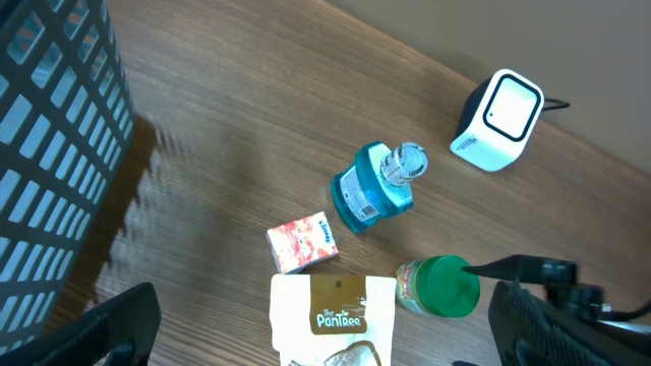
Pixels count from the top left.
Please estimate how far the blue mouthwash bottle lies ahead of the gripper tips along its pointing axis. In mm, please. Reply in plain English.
The blue mouthwash bottle: 215 mm.
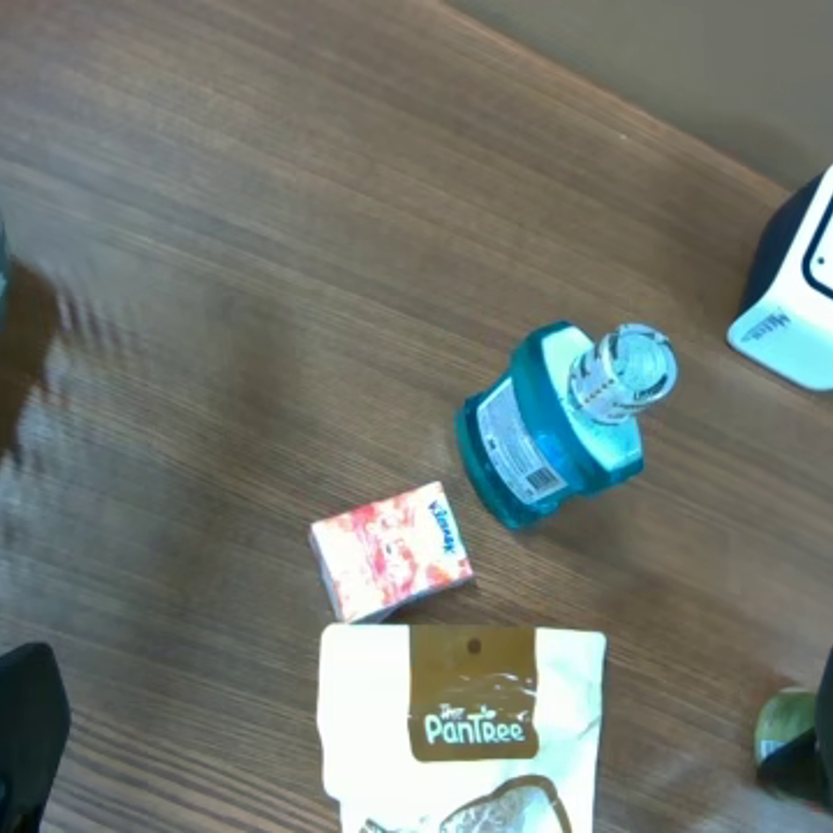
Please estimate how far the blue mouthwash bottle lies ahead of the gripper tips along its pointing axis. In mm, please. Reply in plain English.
The blue mouthwash bottle: 215 mm.
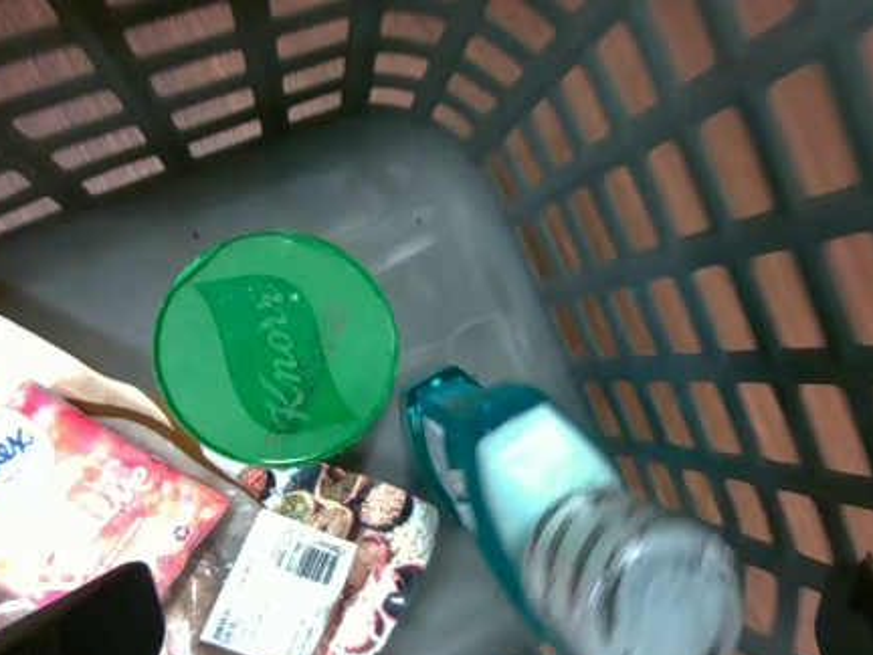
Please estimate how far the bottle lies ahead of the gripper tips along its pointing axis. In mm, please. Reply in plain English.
The bottle: 14 mm.
